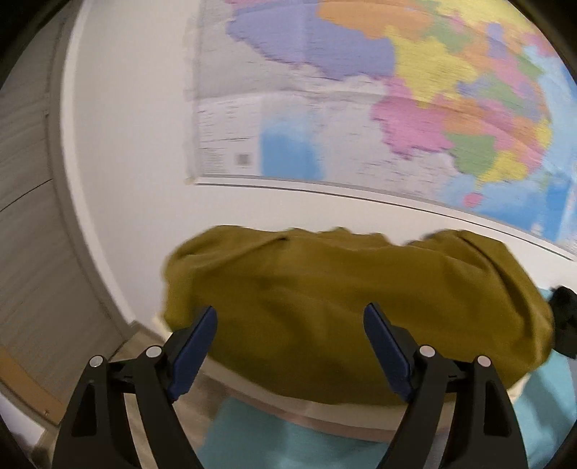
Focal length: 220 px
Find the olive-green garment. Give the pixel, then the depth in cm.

(x=346, y=310), 20.6 centimetres

